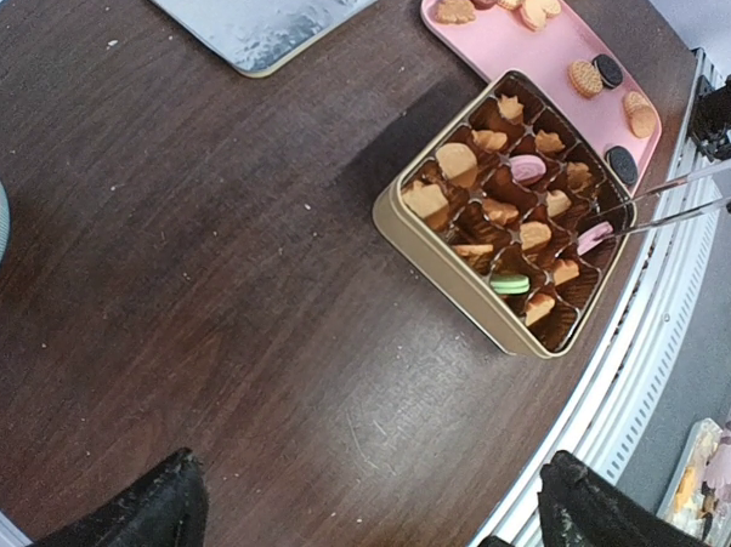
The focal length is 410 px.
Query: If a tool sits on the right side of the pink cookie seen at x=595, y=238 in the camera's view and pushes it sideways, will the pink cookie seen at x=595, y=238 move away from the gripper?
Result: No
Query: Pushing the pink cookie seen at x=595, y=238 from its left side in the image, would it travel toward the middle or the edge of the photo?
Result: The edge
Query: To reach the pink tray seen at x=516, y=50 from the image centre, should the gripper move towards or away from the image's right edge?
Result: Towards
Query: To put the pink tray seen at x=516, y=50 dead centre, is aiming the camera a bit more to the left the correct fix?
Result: No
